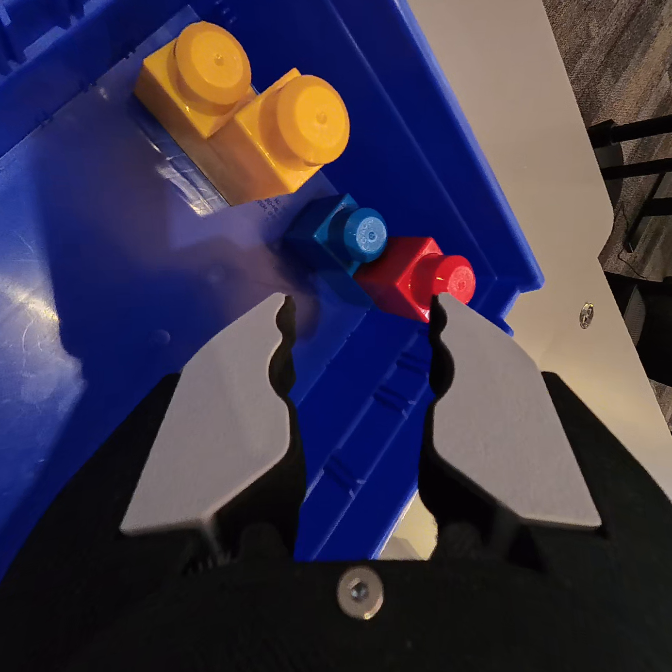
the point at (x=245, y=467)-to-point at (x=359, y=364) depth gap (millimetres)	170
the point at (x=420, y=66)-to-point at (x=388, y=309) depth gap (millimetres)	79
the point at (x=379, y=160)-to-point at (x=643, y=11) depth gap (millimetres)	1399
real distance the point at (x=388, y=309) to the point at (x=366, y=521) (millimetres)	107
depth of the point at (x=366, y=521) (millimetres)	182
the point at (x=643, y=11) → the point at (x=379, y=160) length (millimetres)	2389
